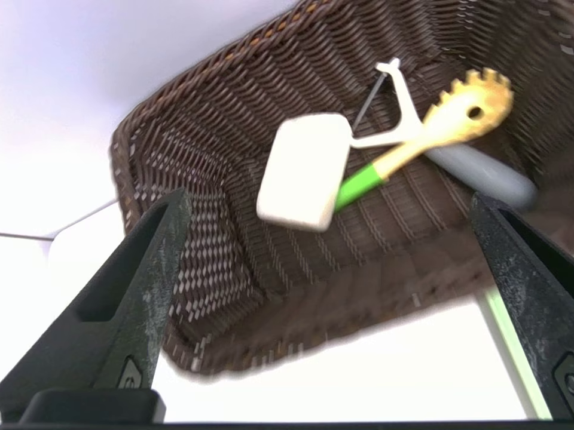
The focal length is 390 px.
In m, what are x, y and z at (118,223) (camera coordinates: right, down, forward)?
(-0.182, 0.009, 0.423)

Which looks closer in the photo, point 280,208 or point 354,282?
point 354,282

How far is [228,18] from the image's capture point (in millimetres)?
245

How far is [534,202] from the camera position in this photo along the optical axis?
0.23 metres

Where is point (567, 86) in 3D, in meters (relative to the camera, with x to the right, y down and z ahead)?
(0.148, -0.068, 0.197)

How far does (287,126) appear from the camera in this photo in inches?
12.29

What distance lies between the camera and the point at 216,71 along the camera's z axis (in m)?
0.26

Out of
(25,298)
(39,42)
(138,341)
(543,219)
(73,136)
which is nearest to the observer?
(138,341)

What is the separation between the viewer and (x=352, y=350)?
0.30 metres

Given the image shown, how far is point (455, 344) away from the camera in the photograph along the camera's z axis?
0.880 feet

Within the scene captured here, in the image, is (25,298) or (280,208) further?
(25,298)

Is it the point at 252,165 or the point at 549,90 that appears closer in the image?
the point at 549,90

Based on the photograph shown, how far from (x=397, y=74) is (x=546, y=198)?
0.13 meters

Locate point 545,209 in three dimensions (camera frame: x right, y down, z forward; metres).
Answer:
(0.151, -0.003, 0.219)

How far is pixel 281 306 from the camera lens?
286 millimetres

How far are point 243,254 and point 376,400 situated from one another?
15.7cm

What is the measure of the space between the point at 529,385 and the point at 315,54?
26.6 cm

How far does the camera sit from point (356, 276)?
0.875 feet

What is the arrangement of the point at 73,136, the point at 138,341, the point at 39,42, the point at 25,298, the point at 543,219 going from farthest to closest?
the point at 25,298 → the point at 73,136 → the point at 39,42 → the point at 543,219 → the point at 138,341

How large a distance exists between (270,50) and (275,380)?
0.835 feet

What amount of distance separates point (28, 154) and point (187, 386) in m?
0.24

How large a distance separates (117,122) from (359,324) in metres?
0.24

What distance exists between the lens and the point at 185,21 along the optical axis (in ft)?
0.78
